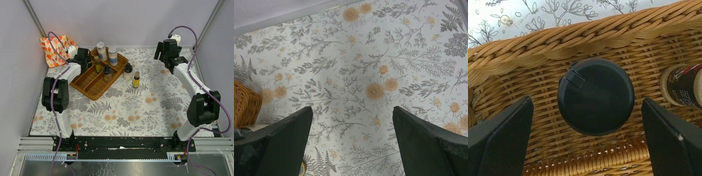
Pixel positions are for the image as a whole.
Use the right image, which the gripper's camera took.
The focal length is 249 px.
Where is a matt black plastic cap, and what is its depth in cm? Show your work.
Pixel: (595, 96)
Edge pixels: (595, 58), (595, 135)
Size in the image = 135 - 58 = 77 px
True size ≈ 4.0 cm
Distance from the camera = focal length * true size / size in the image = 249 * 4.0 / 77 = 12.9 cm
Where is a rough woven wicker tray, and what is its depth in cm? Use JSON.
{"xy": [617, 30], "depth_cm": 18.7}
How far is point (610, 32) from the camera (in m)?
0.19
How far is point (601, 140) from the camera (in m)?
0.23
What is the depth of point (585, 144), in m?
0.23
